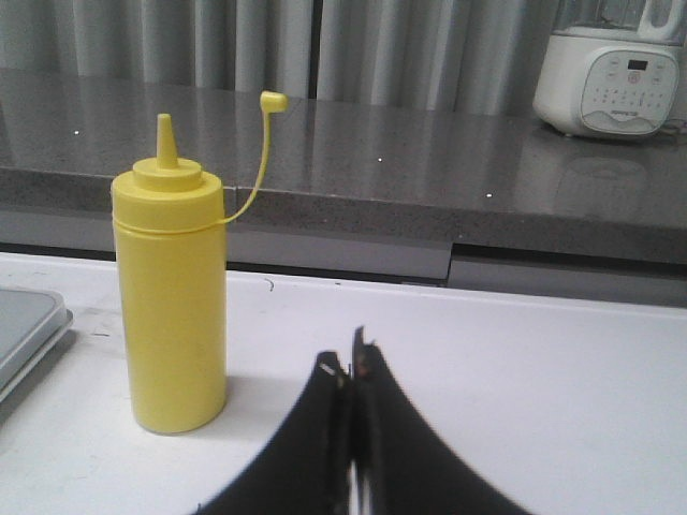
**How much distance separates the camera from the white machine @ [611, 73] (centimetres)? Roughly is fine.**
80 cm

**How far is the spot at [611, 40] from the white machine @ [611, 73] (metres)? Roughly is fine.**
0.06 m

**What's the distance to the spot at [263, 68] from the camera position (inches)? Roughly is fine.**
43 in

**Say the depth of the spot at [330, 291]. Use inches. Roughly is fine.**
21 in

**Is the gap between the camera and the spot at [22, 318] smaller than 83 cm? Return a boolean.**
true

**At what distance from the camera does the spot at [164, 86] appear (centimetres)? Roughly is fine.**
104 cm

